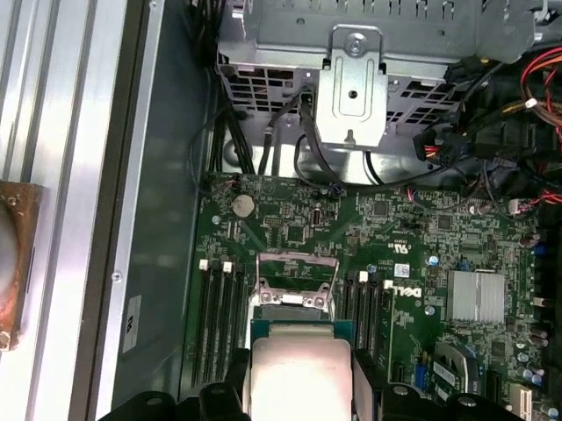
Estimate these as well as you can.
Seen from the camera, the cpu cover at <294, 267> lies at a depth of 30.8 cm.
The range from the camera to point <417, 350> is 30.0 cm.
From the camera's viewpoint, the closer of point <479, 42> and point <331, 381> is point <331, 381>.
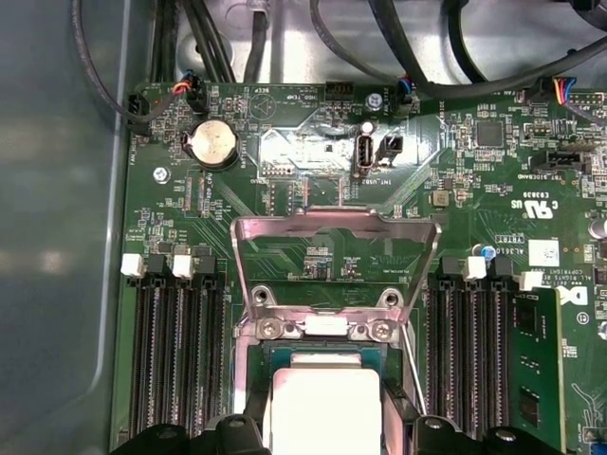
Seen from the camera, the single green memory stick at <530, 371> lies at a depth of 14.0 cm.
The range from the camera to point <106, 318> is 15.6 cm.
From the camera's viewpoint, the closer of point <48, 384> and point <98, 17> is point <48, 384>.
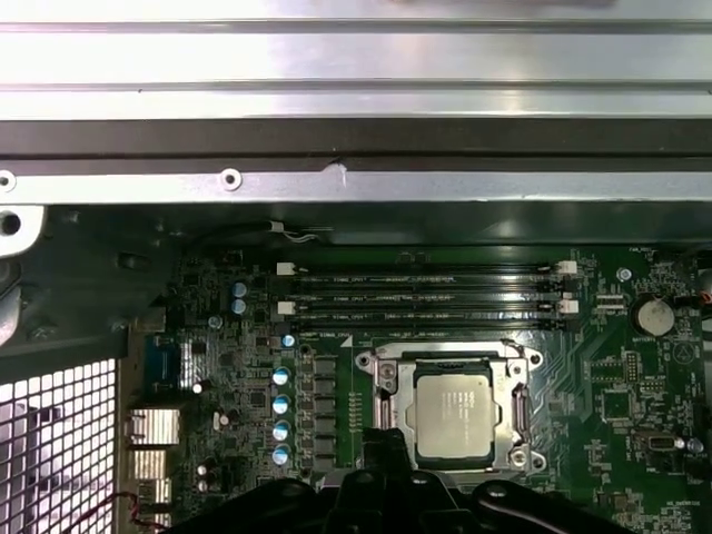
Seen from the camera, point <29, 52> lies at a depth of 27.1 cm.
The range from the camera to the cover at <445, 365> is 23.7 cm.
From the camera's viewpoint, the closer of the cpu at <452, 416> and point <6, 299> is point <6, 299>.
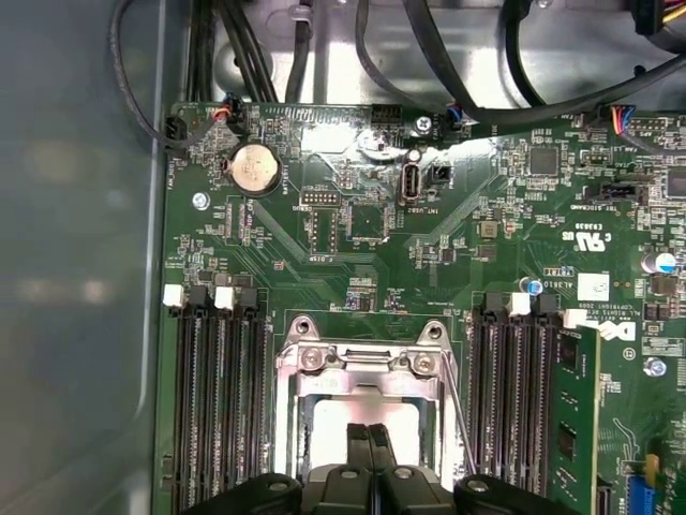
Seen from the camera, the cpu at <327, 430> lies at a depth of 17.1 cm.
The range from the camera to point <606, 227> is 17.8 cm.
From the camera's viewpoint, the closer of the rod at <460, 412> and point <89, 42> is point <89, 42>.
